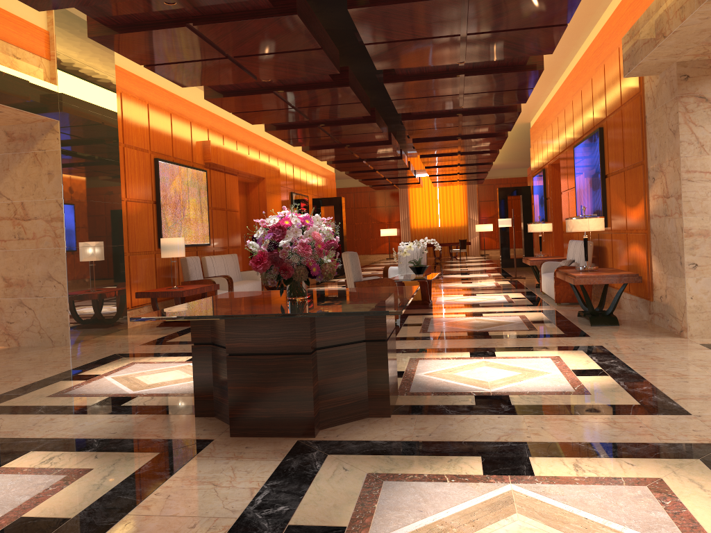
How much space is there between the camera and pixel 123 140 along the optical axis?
29.6ft

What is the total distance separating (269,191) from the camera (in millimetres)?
15540

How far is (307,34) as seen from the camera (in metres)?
6.38

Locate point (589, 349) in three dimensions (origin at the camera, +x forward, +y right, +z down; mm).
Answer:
(5781, 2195, 1011)

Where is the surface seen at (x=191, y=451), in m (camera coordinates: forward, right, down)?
(3.44, -0.92, 1.17)

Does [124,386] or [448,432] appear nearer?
[448,432]

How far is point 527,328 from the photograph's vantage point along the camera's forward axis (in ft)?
23.5

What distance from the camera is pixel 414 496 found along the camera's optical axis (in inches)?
107

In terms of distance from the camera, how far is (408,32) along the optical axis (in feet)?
21.3

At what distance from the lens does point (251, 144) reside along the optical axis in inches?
582

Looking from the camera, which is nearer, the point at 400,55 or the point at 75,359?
the point at 75,359

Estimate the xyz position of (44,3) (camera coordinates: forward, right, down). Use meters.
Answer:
(5.26, -2.66, -2.04)

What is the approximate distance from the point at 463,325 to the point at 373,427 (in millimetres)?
4077

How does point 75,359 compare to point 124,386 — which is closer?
point 124,386

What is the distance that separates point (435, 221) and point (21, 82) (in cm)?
2522

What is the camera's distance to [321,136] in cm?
1273

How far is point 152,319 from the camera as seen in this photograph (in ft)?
11.7

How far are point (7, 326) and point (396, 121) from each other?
11006mm

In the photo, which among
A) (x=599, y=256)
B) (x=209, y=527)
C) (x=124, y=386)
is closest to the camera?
(x=209, y=527)

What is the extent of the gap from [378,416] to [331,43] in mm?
5013

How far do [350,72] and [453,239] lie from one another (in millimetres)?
22602

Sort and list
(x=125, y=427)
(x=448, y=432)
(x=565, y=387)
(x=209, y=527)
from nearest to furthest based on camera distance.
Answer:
(x=209, y=527), (x=448, y=432), (x=125, y=427), (x=565, y=387)

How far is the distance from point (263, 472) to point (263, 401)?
591mm
